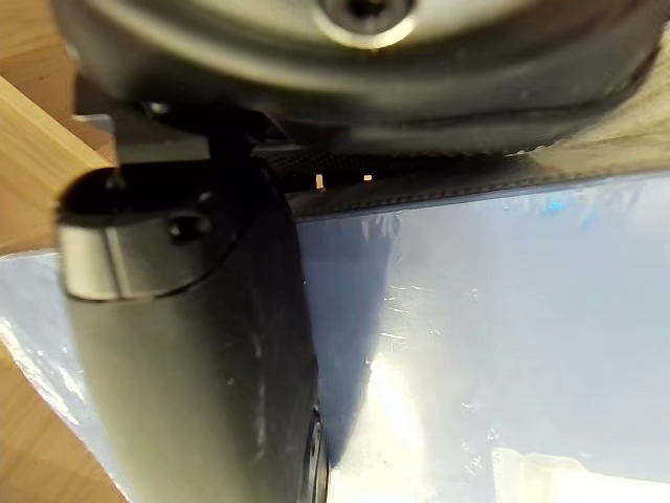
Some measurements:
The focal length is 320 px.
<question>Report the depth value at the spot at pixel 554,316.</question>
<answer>Approx. 0.070 m.</answer>
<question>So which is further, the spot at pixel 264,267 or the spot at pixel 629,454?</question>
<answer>The spot at pixel 629,454.</answer>
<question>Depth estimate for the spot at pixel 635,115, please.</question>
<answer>Approx. 0.064 m.</answer>
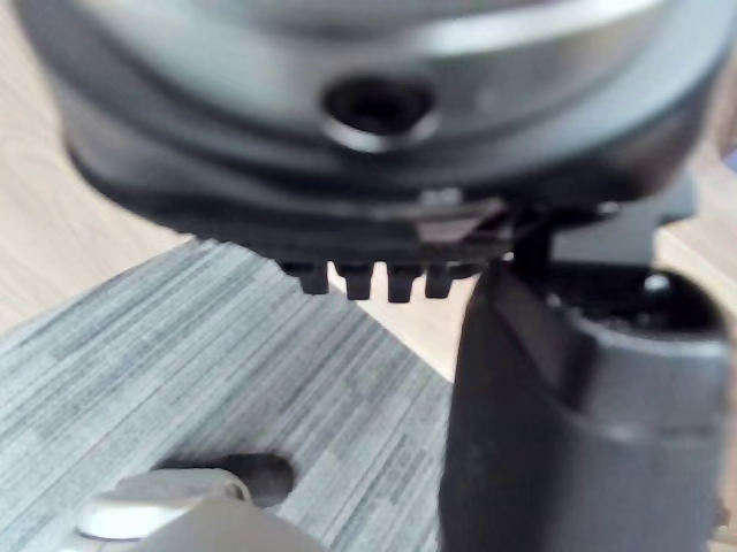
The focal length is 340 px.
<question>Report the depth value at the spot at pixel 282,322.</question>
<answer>Approx. 0.582 m.</answer>
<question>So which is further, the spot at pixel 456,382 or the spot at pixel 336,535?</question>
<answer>The spot at pixel 336,535.</answer>
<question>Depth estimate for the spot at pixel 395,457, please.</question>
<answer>Approx. 0.546 m.</answer>
